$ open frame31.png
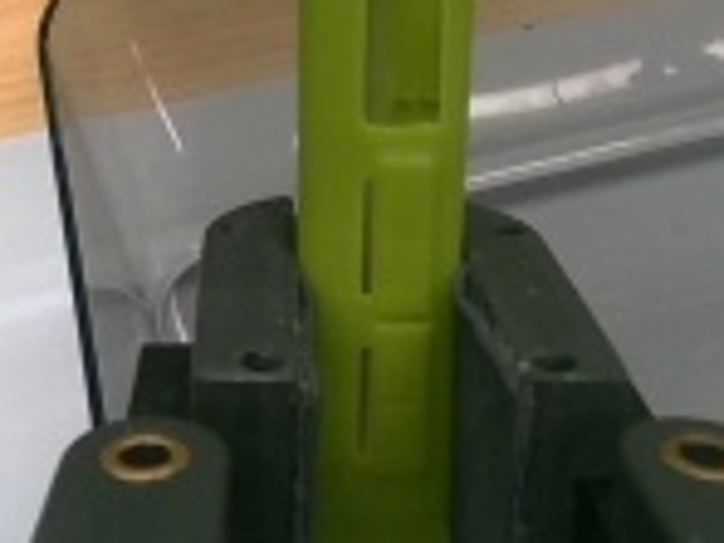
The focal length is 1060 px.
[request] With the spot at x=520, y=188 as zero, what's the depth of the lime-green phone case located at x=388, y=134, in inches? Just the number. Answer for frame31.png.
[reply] -7.0
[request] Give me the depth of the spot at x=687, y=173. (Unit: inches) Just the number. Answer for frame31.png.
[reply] 10.7
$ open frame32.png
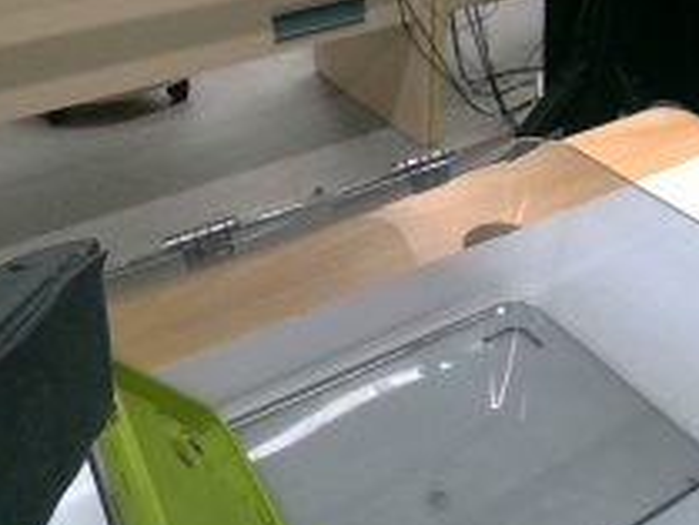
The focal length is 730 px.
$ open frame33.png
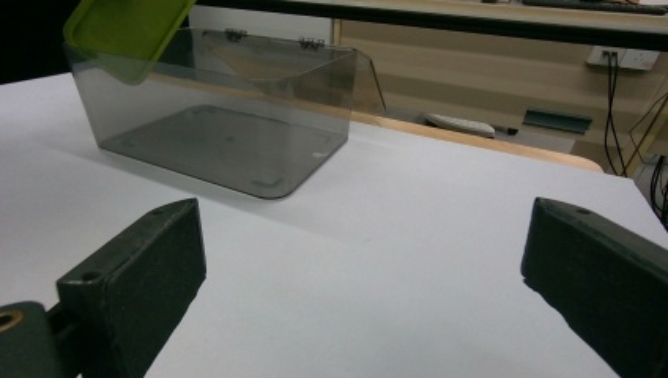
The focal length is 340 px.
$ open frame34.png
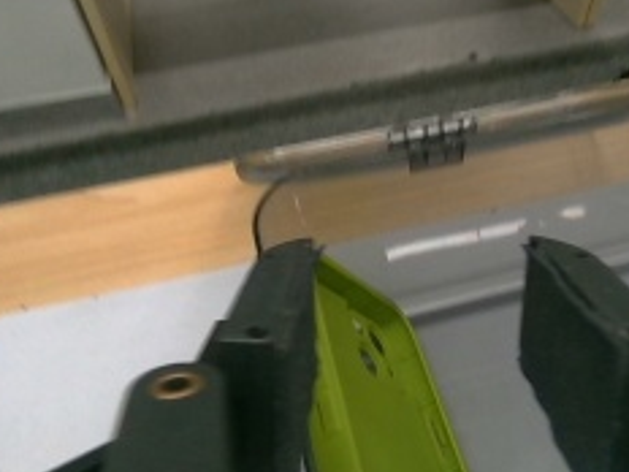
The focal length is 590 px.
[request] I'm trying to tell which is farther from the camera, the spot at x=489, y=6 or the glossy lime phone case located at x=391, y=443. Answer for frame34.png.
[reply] spot at x=489, y=6
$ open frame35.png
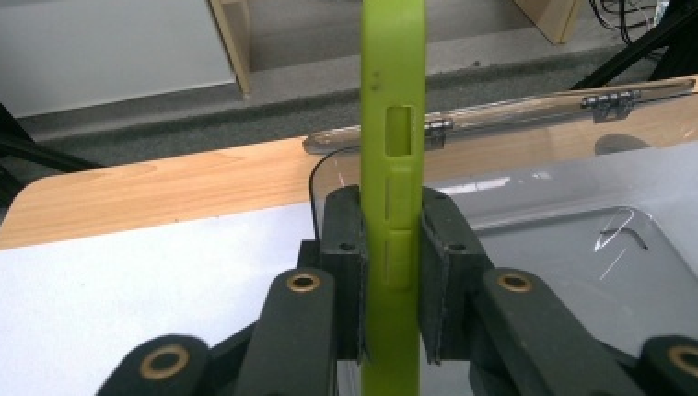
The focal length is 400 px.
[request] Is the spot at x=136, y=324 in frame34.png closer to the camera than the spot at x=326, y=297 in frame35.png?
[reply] No.
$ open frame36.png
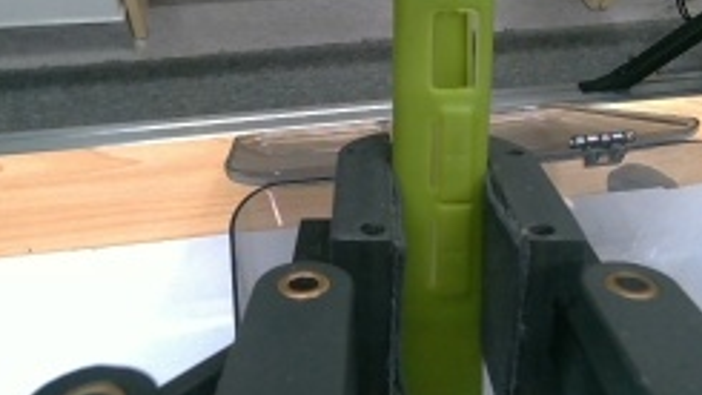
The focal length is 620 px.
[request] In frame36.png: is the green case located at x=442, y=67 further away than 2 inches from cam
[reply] Yes.
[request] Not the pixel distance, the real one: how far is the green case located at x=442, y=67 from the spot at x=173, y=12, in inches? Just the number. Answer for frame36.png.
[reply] 63.1
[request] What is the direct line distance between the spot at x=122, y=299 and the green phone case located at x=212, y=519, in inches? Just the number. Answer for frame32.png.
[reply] 3.4
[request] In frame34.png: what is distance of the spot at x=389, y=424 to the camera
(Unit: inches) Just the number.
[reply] 7.6
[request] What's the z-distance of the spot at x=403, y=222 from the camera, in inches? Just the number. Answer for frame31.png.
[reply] 3.6
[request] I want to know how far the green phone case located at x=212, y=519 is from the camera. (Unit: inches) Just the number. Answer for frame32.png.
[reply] 10.1
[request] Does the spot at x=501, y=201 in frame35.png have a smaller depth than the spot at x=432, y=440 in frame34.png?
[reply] No.
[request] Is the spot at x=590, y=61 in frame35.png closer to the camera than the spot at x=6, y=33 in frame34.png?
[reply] No.
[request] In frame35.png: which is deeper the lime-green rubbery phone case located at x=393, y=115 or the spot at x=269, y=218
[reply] spot at x=269, y=218
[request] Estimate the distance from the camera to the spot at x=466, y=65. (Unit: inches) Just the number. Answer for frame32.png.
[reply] 68.5
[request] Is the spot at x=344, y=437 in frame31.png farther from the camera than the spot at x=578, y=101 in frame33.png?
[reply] No.
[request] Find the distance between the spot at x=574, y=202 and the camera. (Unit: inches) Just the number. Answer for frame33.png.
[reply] 12.2
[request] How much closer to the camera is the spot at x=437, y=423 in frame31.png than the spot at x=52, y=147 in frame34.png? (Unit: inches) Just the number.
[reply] 50.6
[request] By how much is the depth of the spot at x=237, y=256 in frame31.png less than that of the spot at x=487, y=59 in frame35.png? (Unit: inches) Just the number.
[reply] 55.5
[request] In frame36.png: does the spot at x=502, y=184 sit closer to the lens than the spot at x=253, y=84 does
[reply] Yes.
